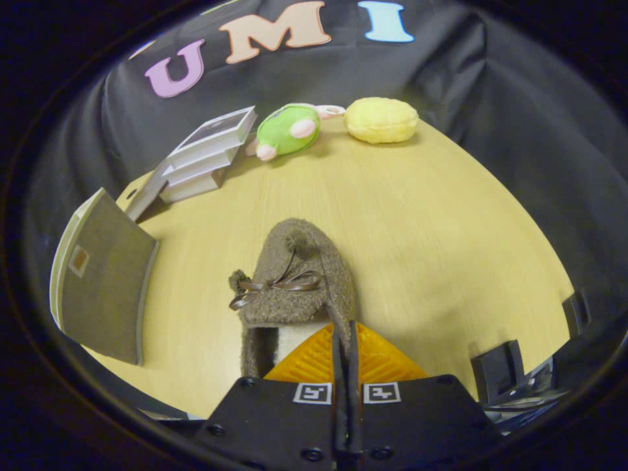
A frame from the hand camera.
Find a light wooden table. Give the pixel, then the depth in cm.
(434, 228), 25.6 cm
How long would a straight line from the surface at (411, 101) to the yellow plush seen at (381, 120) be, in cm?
~41.5 cm.
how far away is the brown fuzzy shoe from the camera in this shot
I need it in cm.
~16.0 cm.
